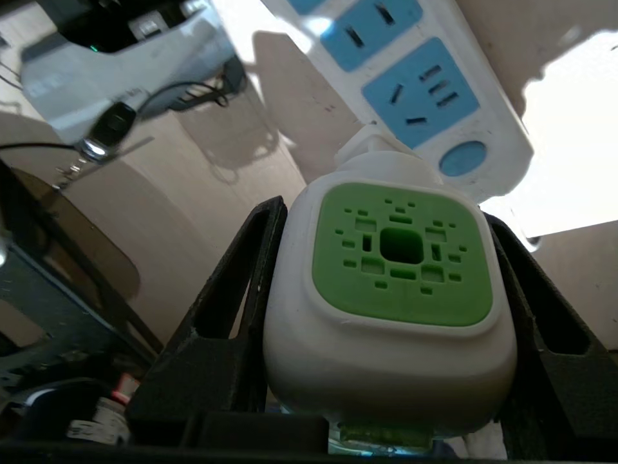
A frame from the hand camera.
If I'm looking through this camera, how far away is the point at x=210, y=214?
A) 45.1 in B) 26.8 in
A
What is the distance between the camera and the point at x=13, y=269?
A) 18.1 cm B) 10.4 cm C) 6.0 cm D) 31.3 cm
D
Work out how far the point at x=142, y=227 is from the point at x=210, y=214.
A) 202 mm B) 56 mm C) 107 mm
A
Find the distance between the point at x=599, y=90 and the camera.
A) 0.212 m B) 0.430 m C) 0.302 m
A
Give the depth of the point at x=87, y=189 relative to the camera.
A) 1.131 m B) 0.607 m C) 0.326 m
A
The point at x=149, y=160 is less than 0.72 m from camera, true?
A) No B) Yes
A
